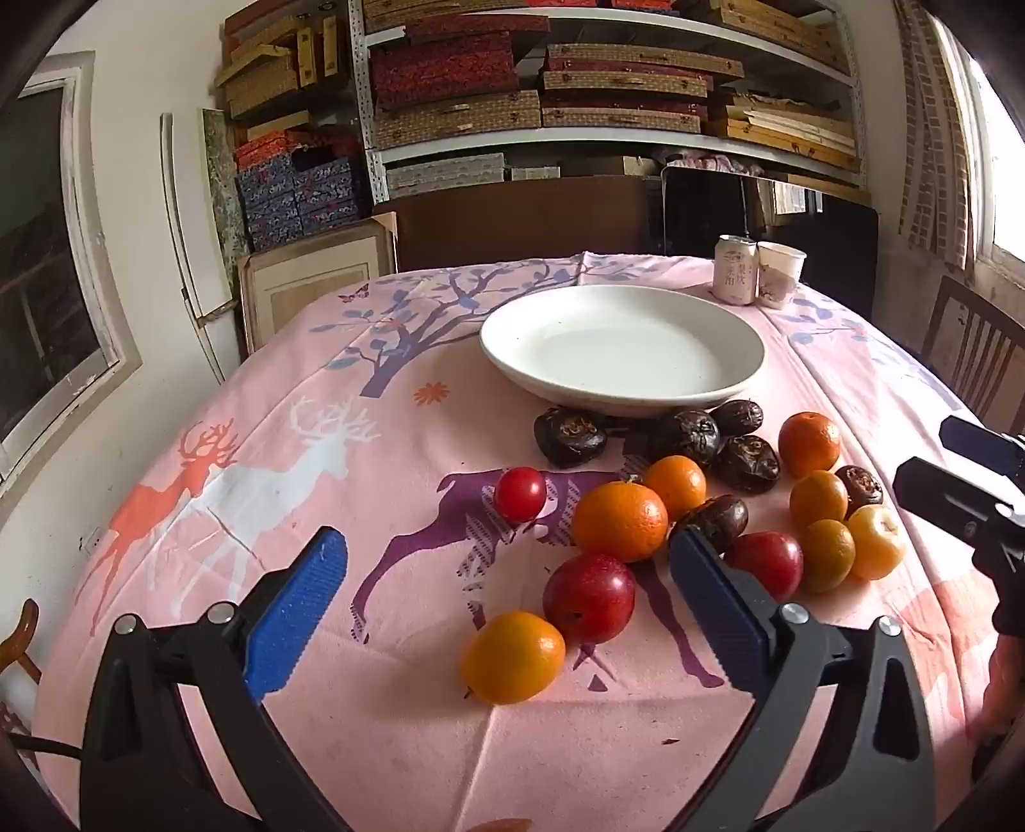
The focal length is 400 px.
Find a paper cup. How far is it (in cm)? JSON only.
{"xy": [781, 264], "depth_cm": 39.9}
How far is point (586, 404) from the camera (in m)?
0.254
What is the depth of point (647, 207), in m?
1.078
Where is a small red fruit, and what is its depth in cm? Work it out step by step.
Location: (521, 492)
Endpoints: (520, 467), (520, 523)
Size in pixels = 523 - 467 = 56 px
Real size ≈ 3.0 cm
Distance from the camera = focal length · real size / size in pixels = 400 · 3.0 / 56 = 21.4 cm
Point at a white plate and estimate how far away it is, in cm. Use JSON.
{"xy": [617, 351], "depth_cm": 35.5}
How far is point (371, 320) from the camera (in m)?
0.512
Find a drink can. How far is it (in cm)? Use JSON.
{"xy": [735, 281], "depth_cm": 44.3}
